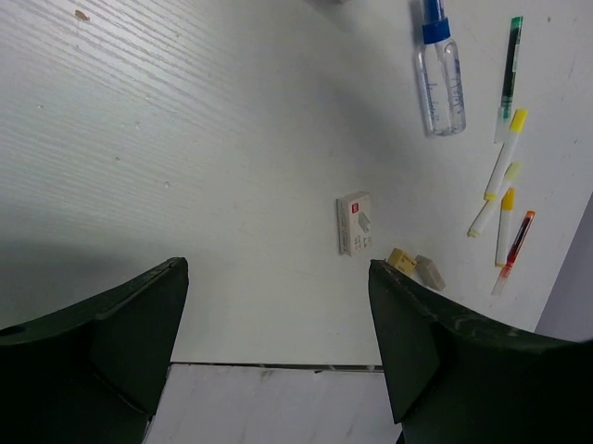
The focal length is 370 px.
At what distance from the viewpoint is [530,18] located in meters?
0.430

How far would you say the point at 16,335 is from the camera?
0.233 ft

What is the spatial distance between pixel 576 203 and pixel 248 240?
0.673 meters

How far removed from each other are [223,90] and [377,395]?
40.1cm

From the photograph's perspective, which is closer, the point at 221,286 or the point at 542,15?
the point at 221,286

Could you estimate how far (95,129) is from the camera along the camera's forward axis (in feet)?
0.709

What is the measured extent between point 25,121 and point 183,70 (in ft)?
0.312

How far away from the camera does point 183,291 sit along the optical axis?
150mm

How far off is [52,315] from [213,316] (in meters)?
0.218

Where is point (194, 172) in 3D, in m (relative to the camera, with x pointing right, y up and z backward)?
(-0.067, 0.037, -0.256)

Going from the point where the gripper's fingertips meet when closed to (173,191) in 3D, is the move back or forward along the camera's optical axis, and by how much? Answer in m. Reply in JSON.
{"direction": "forward", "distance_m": 0.102}

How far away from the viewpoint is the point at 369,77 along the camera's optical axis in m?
0.319

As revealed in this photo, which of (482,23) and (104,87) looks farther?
(482,23)

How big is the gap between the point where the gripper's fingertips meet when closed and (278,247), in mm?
164

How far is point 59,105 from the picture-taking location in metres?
0.203

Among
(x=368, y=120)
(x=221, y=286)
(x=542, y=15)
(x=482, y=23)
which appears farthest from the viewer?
(x=542, y=15)

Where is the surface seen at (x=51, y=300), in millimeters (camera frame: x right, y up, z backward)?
(-150, -47, -227)

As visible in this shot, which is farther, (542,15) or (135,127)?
(542,15)

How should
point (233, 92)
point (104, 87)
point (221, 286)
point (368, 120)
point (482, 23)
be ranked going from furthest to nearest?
point (482, 23) → point (368, 120) → point (221, 286) → point (233, 92) → point (104, 87)

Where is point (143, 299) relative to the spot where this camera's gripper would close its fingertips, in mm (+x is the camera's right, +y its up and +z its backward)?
(-37, -5, 45)

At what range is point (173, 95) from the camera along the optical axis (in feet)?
0.770

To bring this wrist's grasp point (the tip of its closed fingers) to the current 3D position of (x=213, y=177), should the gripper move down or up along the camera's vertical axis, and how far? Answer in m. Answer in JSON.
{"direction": "up", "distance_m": 0.052}

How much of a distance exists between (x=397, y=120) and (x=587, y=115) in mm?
456

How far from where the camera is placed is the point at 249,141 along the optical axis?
0.273m

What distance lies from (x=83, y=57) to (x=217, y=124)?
0.087 meters

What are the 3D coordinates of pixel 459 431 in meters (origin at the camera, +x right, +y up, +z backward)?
(0.035, -0.042, -0.073)

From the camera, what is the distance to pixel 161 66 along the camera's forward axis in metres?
0.227
